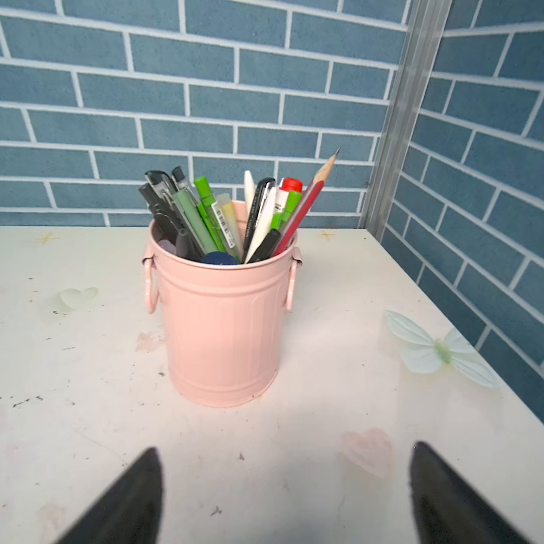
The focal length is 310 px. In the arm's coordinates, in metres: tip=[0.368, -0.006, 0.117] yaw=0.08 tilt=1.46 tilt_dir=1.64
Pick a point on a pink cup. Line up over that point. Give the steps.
Pink cup: at (225, 325)
Going straight down, the gripper lands: below the picture
Offset right in the picture ≈ -0.029 m
Offset up in the picture ≈ 0.091 m
Picture right, in the arm's axes = (cos(yaw), sin(yaw)) = (cos(0.08), sin(0.08)) = (0.997, 0.080)
Picture up, in the arm's axes = (-sin(yaw), cos(yaw)) = (-0.080, 0.997)
Move = offset right × picture right + offset up × picture up = -0.029 × (0.997, 0.080) + 0.091 × (-0.080, 0.997) = (-0.036, 0.088) m
Goal = tip + move = (0.368, -0.006) + (-0.036, 0.088) = (0.332, 0.082) m
Distance to move = √((-0.036)² + 0.088²) = 0.095 m
Lined up to begin with (within 0.02 m)? 0.095 ≥ 0.02, so no
